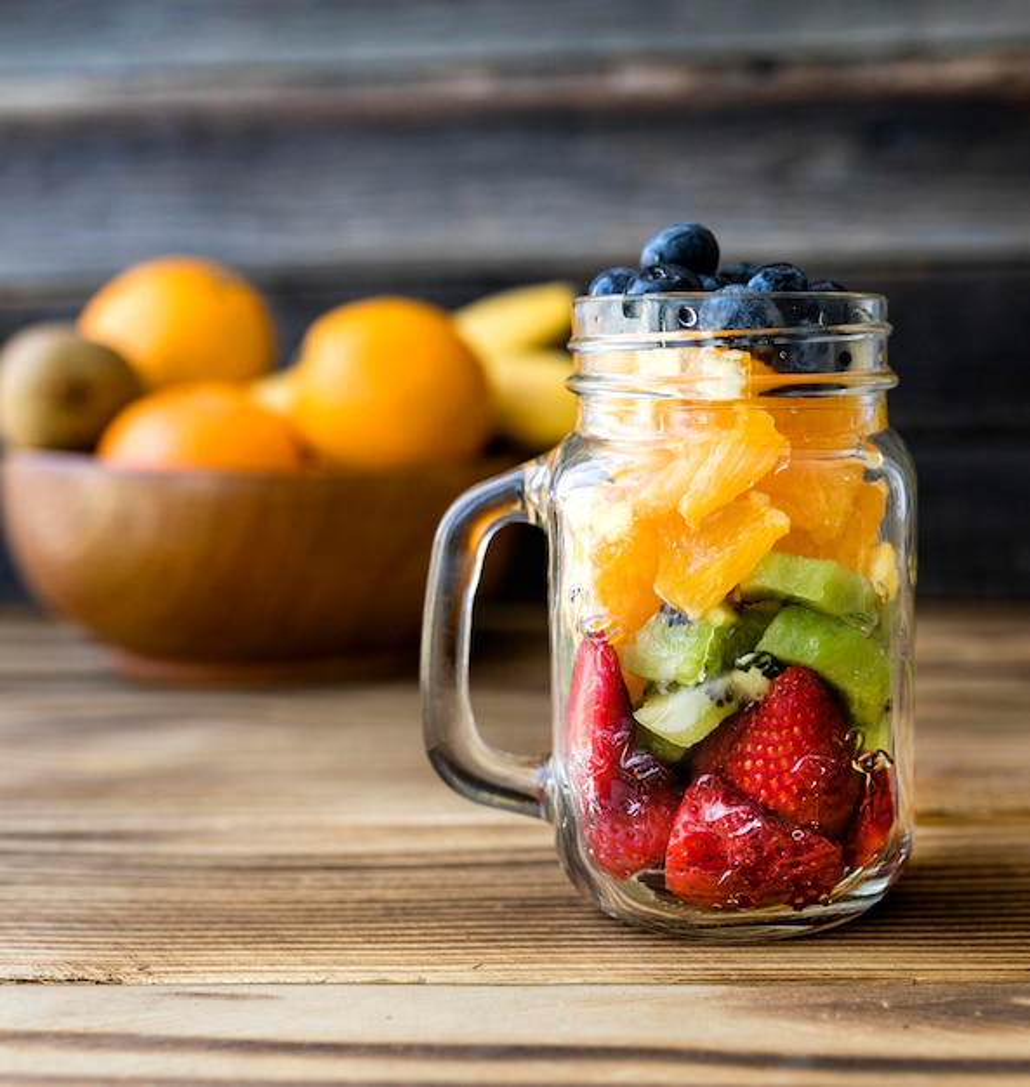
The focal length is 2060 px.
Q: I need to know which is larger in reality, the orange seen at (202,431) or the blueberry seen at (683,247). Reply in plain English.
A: Going by longest dimension, the larger of the orange seen at (202,431) and the blueberry seen at (683,247) is the orange.
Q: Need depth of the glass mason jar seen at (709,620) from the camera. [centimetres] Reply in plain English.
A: The glass mason jar seen at (709,620) has a depth from the camera of 42.6 cm.
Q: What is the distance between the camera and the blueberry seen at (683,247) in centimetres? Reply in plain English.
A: The depth of the blueberry seen at (683,247) is 44.6 cm.
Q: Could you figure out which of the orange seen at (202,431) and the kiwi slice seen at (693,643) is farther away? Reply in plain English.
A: Between the orange seen at (202,431) and the kiwi slice seen at (693,643), the object deeper in the scene is the orange.
